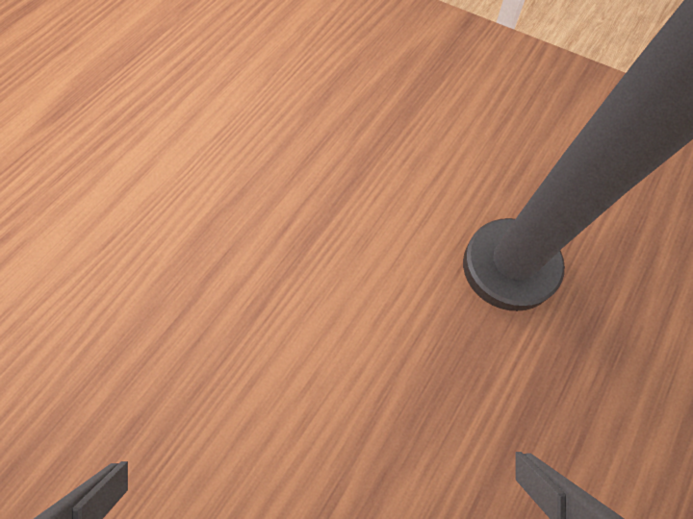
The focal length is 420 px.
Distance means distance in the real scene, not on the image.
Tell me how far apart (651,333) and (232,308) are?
0.386m

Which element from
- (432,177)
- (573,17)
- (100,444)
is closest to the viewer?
(100,444)

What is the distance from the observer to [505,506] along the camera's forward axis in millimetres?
328

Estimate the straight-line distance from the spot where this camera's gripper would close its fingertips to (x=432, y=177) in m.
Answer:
0.380

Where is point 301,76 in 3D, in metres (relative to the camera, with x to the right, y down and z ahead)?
(-0.056, -0.228, 0.521)

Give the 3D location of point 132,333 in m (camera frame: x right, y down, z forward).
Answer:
(-0.202, 0.070, 0.395)

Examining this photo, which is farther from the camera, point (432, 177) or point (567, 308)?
point (432, 177)

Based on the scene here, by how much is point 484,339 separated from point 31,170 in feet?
1.718

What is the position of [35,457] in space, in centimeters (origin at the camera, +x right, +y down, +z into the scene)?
(-26.3, 16.7, 35.4)

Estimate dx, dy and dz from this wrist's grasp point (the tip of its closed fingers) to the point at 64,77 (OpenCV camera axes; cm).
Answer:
(-35.4, -29.3, 41.5)

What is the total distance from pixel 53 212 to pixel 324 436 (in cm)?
37.3

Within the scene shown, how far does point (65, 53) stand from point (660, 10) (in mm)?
2182

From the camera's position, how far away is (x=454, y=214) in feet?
1.427

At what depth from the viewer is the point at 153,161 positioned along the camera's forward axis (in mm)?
475

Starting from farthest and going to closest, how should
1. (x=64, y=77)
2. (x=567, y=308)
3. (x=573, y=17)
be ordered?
(x=573, y=17) → (x=64, y=77) → (x=567, y=308)

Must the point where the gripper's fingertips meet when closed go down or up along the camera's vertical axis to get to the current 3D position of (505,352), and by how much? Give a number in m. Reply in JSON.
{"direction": "down", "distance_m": 0.023}

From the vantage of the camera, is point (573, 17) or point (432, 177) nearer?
point (432, 177)

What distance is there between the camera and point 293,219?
43.9cm

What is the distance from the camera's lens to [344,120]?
0.491m

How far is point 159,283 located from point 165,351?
7.0 cm

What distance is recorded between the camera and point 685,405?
1.160 ft

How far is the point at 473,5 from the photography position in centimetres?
178.2

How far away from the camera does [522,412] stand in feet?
1.166

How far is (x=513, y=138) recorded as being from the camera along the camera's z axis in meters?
0.472

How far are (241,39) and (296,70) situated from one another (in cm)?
9.6

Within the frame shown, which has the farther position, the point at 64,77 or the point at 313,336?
the point at 64,77

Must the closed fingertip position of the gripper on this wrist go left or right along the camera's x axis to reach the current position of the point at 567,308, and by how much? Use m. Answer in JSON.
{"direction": "right", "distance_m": 0.212}
